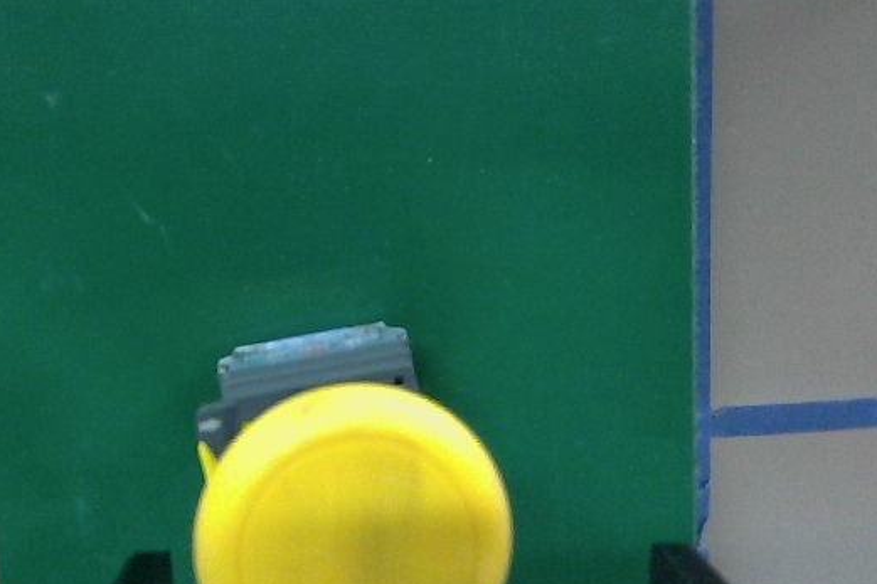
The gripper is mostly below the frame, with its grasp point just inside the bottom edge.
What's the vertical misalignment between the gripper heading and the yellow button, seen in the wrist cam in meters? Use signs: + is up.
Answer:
0.021
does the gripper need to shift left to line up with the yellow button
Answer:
Yes.
